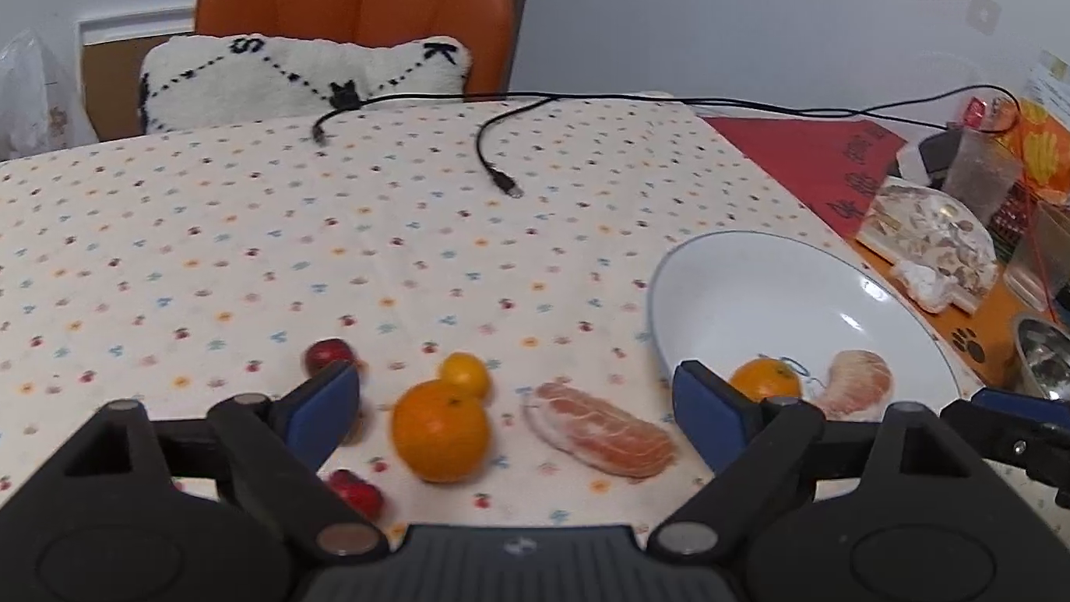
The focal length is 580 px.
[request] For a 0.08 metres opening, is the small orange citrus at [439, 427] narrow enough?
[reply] Yes
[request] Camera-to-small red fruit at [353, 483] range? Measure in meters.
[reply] From the viewpoint of this photo, the small red fruit at [353, 483] is 0.195 metres away.
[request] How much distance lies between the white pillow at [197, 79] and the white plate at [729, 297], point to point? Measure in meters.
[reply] Measured point to point, the white pillow at [197, 79] and the white plate at [729, 297] are 0.693 metres apart.
